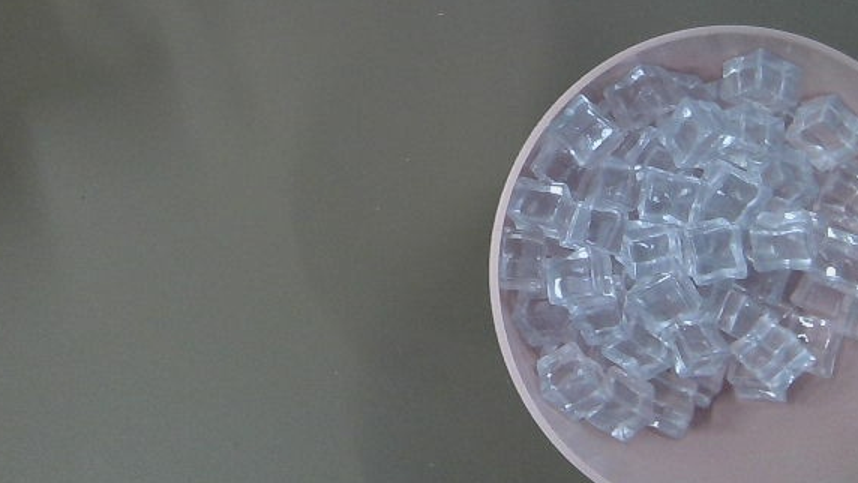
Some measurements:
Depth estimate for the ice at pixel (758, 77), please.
12 in

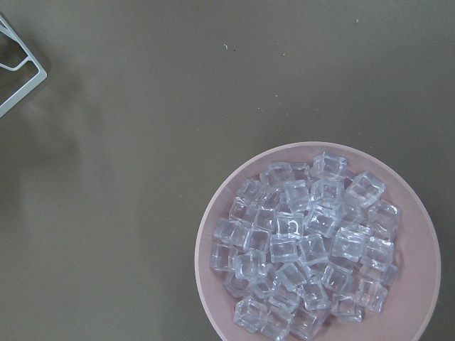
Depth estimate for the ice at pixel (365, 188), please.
12 in

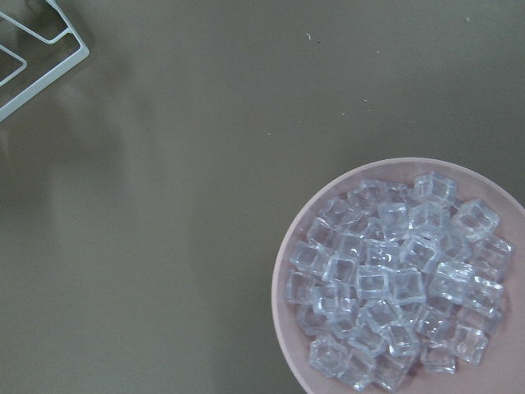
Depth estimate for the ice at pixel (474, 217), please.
11 in

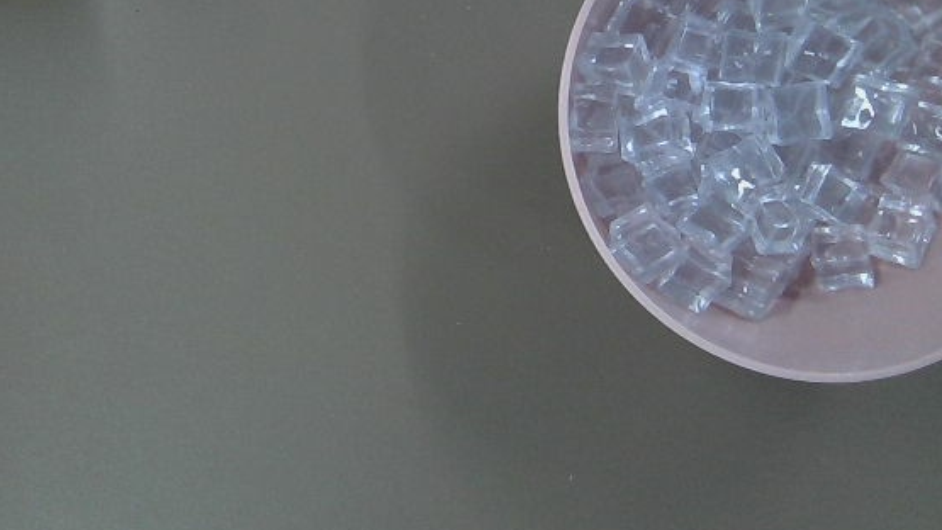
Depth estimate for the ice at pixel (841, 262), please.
14 in

